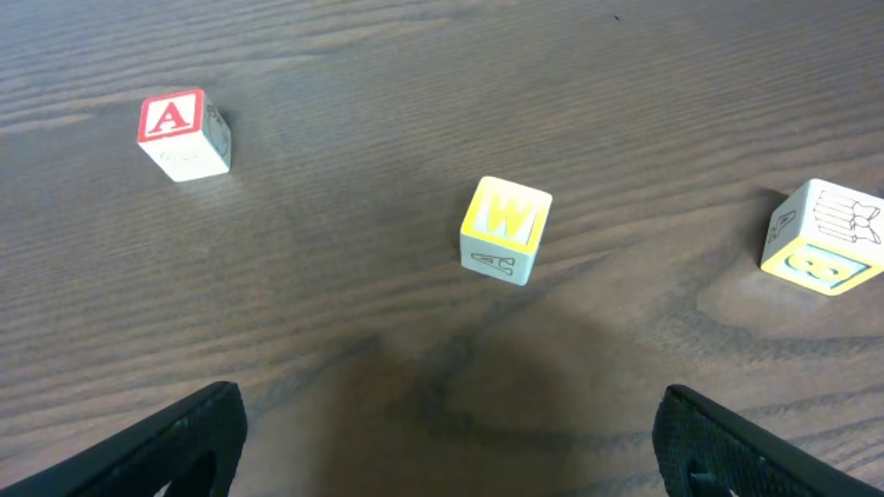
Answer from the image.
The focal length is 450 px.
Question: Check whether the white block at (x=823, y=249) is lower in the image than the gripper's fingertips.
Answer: No.

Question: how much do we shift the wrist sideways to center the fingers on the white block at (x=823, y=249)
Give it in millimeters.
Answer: Around 142 mm right.

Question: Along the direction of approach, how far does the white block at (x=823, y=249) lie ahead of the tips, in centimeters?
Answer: About 8 cm, forward only.

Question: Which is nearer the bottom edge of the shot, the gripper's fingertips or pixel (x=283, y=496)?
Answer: Pixel (x=283, y=496) is nearer the bottom of the shot than the gripper's fingertips.

